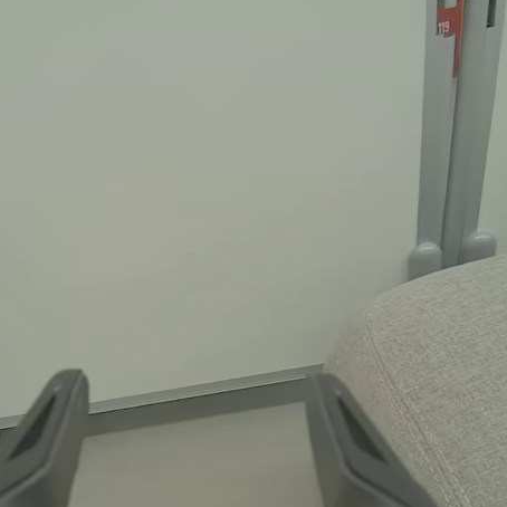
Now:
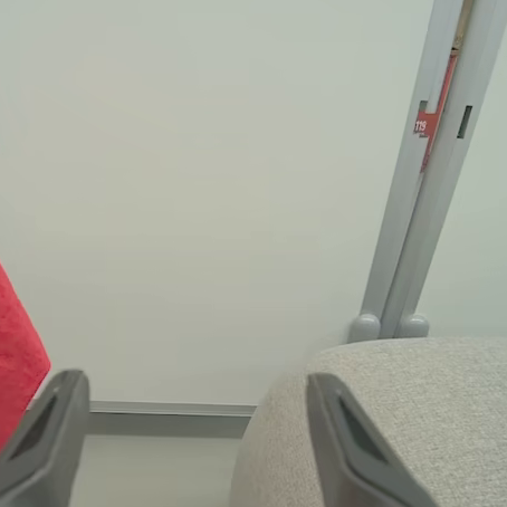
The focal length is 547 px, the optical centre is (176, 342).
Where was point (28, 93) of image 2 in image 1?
[23, 99]
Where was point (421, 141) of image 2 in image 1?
[447, 40]
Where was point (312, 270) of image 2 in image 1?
[355, 210]
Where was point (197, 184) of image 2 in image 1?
[214, 149]
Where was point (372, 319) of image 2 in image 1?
[431, 247]
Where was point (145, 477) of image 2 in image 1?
[227, 456]
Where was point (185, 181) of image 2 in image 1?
[202, 148]
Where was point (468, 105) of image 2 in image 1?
out of view
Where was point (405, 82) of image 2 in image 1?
out of view
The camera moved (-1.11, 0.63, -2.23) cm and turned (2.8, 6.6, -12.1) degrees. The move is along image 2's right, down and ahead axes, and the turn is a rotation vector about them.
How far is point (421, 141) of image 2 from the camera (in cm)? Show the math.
Match in image 1: (447, 40)
Lens distortion: too large to triangulate
Depth ≈ 63.2 cm
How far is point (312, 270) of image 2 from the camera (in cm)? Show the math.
Match in image 1: (355, 210)
Lens distortion: small
Without the rotation = (355, 210) rotated by (-2.8, -6.6, 12.1) degrees = (306, 274)
Disparity in x = 306 − 312 = -6 px, too small to triangulate
Depth ≈ 70.8 cm
